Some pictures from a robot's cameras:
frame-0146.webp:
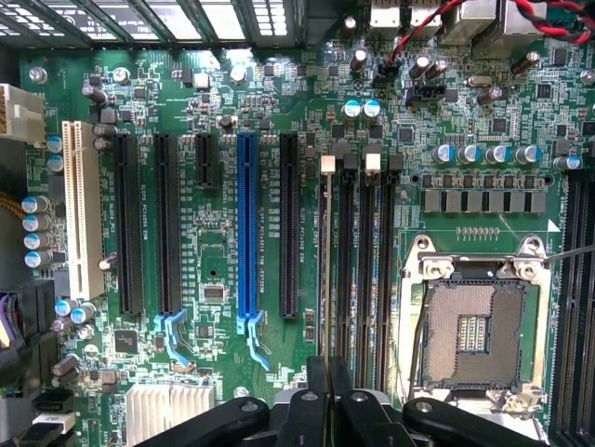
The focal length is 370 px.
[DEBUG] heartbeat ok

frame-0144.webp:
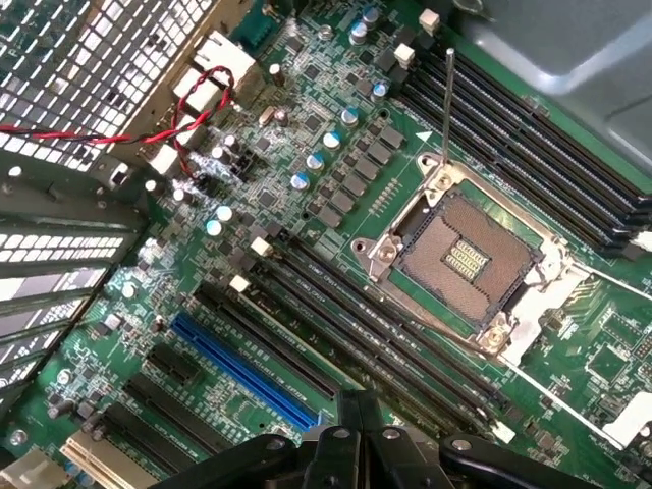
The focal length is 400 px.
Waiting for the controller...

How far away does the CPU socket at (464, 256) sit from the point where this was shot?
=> roughly 20.9 centimetres
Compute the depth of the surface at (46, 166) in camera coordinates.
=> roughly 15.3 centimetres
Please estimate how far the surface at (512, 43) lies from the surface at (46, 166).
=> roughly 21.8 centimetres
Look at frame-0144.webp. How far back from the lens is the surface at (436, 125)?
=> roughly 20.5 centimetres
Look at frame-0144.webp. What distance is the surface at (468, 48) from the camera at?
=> roughly 20.8 centimetres
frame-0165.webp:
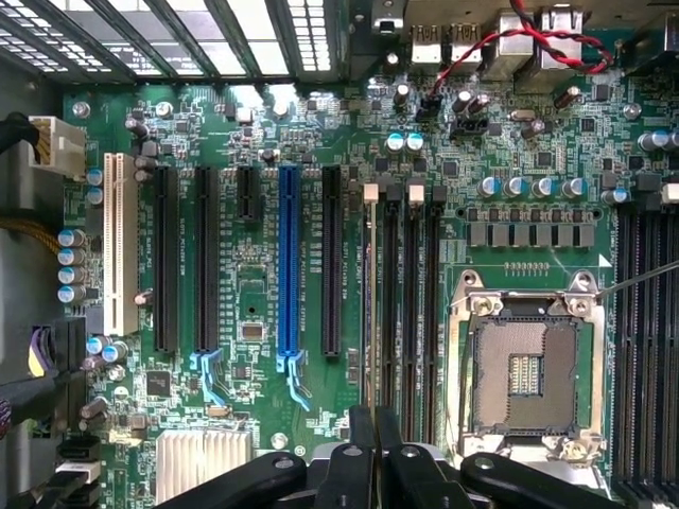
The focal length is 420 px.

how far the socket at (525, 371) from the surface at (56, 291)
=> roughly 23.9 centimetres
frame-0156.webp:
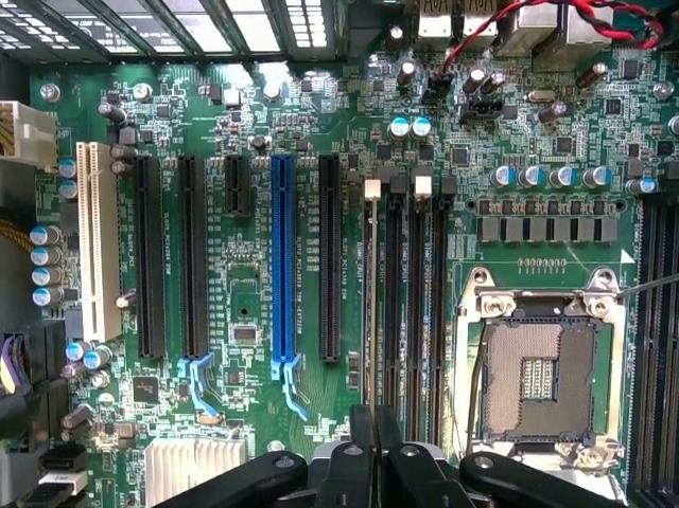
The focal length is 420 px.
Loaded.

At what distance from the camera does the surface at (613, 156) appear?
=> roughly 18.5 centimetres
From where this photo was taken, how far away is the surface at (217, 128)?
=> roughly 18.8 centimetres
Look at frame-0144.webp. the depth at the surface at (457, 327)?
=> roughly 21.1 centimetres
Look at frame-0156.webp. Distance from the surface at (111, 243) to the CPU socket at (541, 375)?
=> roughly 20.5 centimetres
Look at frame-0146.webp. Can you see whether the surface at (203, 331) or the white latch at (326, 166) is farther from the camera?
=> the surface at (203, 331)
